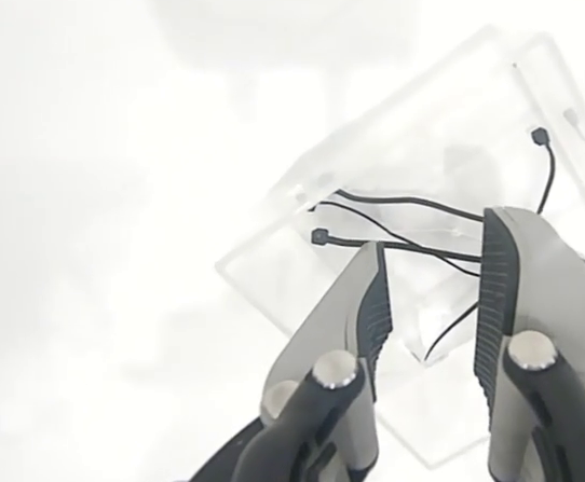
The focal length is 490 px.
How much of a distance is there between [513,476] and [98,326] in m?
0.155

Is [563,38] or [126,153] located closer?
[563,38]

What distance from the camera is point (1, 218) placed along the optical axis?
18.1 centimetres

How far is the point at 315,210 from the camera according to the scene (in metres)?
0.158

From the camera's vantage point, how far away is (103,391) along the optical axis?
20.9 centimetres

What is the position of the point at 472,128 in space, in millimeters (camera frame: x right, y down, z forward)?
(54, -34, 135)

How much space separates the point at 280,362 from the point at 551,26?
0.368 ft

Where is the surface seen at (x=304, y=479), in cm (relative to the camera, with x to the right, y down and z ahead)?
(0.3, 3.5, 7.2)

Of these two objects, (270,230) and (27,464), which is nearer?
(270,230)

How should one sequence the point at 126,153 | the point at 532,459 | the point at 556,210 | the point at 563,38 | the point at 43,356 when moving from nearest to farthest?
the point at 532,459 → the point at 563,38 → the point at 556,210 → the point at 126,153 → the point at 43,356

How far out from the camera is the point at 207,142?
0.155 meters

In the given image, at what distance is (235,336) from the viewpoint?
18.7cm

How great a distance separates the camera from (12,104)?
16.2 cm

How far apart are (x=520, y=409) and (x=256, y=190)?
108 mm

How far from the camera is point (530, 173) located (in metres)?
0.137

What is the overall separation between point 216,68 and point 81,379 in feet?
0.420

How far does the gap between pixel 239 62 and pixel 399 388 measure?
5.05 inches

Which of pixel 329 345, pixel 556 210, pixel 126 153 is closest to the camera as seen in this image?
pixel 329 345

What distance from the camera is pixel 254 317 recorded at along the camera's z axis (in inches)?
7.15

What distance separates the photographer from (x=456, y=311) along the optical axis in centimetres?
16.5

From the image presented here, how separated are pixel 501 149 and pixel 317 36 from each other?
62mm

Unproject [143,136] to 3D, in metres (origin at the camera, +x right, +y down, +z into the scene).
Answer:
(-0.040, -0.031, 0.159)

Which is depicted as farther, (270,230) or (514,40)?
(270,230)
